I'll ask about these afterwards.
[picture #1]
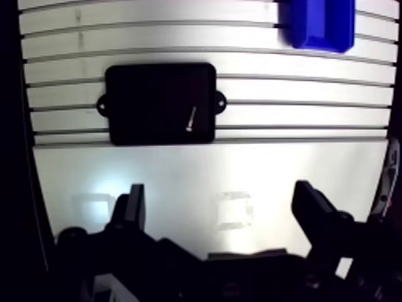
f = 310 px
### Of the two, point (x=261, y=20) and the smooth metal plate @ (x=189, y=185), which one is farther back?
The smooth metal plate @ (x=189, y=185).

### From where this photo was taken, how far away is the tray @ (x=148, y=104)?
55.1 cm.

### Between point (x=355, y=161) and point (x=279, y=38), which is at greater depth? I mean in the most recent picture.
Point (x=355, y=161).

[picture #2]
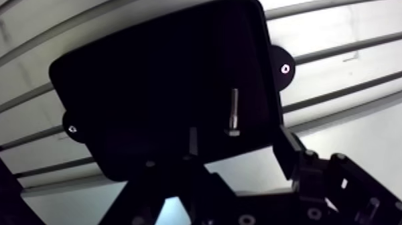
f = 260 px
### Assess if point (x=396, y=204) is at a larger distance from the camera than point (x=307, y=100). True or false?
False.

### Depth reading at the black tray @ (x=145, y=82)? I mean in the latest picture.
22.1 cm.

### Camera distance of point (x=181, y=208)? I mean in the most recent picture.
31.2 cm.

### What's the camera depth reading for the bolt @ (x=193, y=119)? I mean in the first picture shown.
57.1 cm.

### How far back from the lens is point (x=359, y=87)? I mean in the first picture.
59.6 cm.

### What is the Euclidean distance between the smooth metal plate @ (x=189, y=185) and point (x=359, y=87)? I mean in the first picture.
42.4 cm.

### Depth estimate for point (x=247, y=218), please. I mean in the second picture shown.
8.2 cm.

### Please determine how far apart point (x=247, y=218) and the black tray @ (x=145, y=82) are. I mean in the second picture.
16.5 cm.

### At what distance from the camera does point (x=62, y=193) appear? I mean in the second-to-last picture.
60.4 cm.

